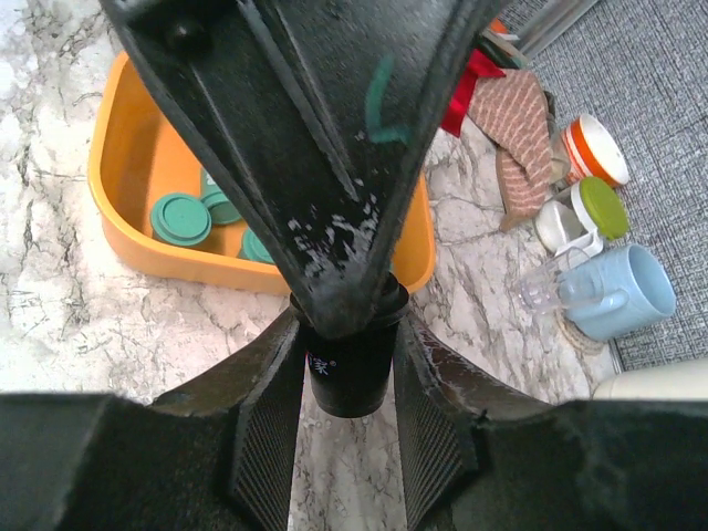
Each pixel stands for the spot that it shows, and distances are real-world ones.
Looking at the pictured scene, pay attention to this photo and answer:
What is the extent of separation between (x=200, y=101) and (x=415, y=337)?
7.3 cm

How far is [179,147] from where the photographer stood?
0.335m

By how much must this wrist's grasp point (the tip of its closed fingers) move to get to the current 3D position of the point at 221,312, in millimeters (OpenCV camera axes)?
(-89, 13, 157)

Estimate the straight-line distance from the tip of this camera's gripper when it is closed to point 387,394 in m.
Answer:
0.223

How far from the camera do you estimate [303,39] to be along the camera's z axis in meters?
0.078

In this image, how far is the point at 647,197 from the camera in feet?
2.010

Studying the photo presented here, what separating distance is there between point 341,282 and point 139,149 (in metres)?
0.281

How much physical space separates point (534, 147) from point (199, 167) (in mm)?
419

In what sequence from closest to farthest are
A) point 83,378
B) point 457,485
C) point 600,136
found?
point 457,485
point 83,378
point 600,136

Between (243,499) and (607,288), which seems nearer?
(243,499)

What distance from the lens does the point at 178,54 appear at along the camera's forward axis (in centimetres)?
8.0

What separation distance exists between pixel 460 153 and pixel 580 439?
551 millimetres

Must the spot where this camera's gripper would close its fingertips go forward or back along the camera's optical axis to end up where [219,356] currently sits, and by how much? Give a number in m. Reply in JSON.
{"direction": "forward", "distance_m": 0.144}

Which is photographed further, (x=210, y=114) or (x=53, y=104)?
(x=53, y=104)

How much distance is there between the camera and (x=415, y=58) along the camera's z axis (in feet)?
0.259

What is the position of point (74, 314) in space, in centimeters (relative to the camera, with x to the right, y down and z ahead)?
(-16.8, 2.8, 25.7)

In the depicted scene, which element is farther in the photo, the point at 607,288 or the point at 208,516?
the point at 607,288

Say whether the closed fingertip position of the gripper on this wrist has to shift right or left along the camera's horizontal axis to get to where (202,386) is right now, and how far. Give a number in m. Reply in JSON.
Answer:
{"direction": "left", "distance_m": 0.023}

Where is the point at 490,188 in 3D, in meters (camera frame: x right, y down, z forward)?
(0.171, -0.101, 0.553)

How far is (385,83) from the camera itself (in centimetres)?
8.1

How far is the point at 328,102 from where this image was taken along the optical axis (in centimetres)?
8.3

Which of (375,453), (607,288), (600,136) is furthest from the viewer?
(600,136)

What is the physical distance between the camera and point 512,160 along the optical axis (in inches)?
22.35

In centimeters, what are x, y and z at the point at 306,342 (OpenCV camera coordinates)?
(-1.5, 2.2, 13.1)

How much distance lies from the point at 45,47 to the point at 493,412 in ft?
1.289

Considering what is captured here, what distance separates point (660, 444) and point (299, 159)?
7.4 centimetres

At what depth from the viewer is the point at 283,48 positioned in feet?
0.258
